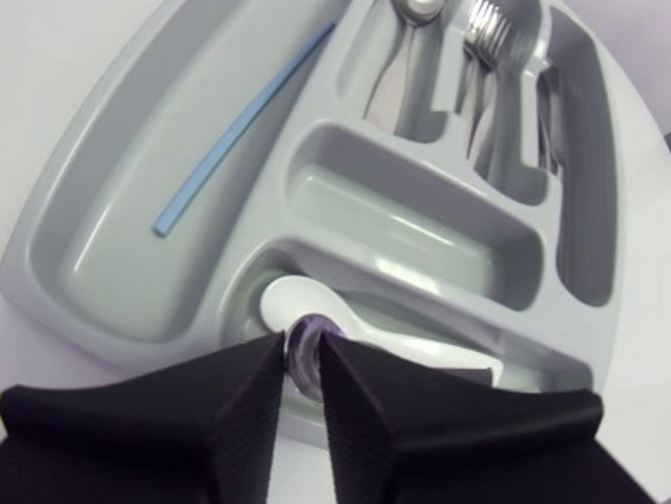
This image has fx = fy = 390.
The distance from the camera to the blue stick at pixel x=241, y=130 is 18.3 centimetres.
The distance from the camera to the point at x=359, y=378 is 6.4 centimetres.
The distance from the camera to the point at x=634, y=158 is 31.1 centimetres.
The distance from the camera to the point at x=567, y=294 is 16.7 centimetres.
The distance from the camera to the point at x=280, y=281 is 14.8 centimetres.
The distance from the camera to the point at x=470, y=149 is 22.3 centimetres.
